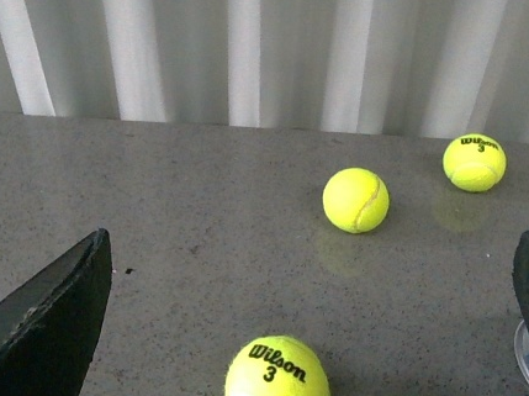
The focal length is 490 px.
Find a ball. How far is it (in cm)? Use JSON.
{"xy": [276, 387], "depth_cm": 30.0}
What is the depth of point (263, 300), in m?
0.428
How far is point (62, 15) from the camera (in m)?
0.642
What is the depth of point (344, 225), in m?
0.491
